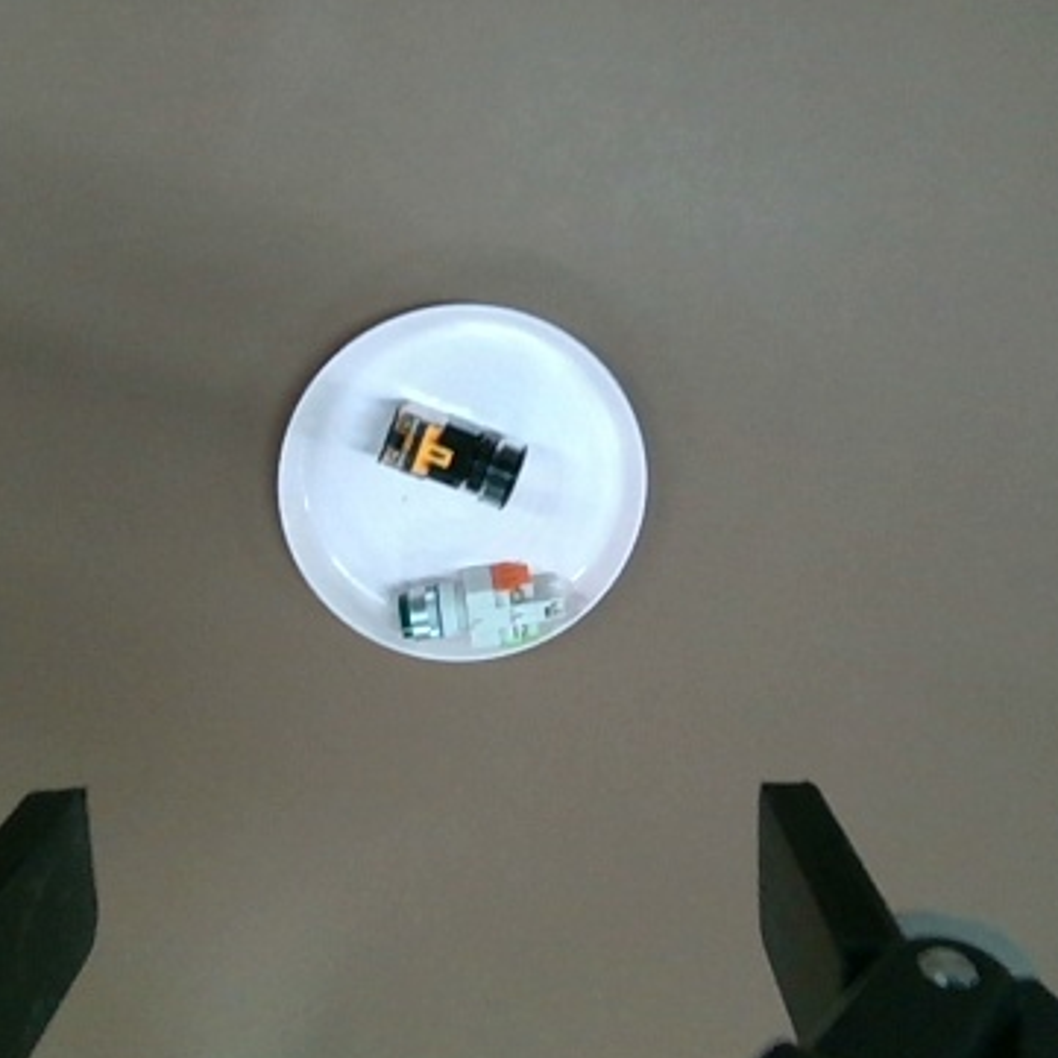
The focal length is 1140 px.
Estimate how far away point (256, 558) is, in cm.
58.8
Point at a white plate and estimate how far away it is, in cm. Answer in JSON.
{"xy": [584, 420], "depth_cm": 58.3}
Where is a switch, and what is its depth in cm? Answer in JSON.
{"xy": [449, 452], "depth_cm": 54.5}
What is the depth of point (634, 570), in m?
0.603
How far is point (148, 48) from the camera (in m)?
0.538
